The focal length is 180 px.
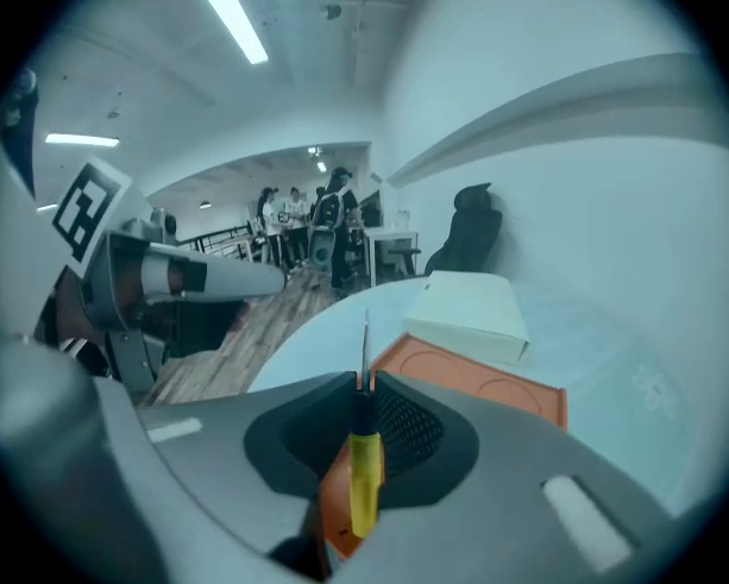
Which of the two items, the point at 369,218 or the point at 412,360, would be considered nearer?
the point at 412,360

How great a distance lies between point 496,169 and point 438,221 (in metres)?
0.76

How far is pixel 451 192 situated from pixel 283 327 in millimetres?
1932

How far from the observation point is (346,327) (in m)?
0.45

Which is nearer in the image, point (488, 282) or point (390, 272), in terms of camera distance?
point (488, 282)

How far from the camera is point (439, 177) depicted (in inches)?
51.06

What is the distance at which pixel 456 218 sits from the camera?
3.479 ft

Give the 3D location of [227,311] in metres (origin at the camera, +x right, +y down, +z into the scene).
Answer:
(-0.113, 0.016, 0.128)

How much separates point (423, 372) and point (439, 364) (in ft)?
0.09

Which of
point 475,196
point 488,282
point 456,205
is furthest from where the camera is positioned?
point 456,205

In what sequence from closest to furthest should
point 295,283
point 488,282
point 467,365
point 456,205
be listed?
point 467,365
point 488,282
point 456,205
point 295,283

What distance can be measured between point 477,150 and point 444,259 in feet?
2.38

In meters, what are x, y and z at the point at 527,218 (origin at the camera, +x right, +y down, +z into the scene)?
(0.739, -0.332, 0.605)

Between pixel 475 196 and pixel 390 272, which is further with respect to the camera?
pixel 390 272

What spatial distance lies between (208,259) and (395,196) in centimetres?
291.8

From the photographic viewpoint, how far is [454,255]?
0.90 metres

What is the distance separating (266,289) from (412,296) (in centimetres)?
48.4

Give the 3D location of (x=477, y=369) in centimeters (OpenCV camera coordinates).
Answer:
(15.0, 10.4, 20.5)

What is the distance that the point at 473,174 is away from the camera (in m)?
0.89

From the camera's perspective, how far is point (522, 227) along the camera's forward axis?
644mm

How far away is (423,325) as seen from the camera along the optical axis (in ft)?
1.15

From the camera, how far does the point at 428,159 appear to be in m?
1.37

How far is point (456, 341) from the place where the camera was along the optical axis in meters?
0.32
